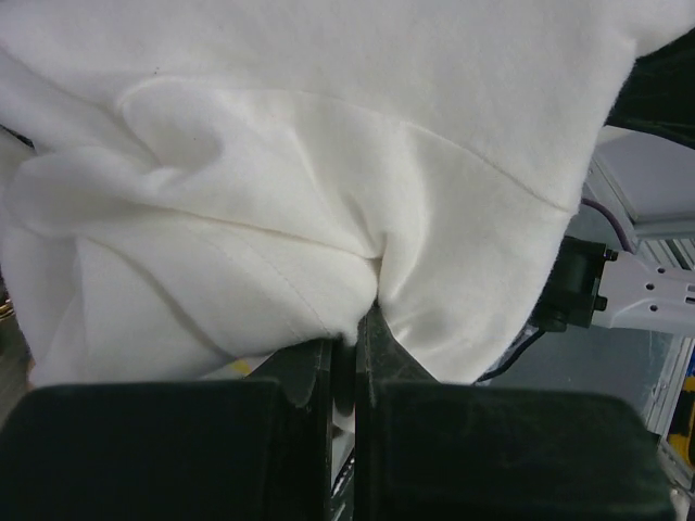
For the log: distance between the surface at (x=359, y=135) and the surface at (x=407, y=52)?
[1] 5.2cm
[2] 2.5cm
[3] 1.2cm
[2] 2.5cm

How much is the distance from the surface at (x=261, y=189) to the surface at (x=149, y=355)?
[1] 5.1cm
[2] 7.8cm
[1] 5.1cm

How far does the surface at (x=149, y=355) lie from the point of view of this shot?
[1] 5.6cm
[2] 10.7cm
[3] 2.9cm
[2] 10.7cm

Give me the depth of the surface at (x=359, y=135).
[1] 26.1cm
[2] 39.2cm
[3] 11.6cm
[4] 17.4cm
[3] 11.6cm

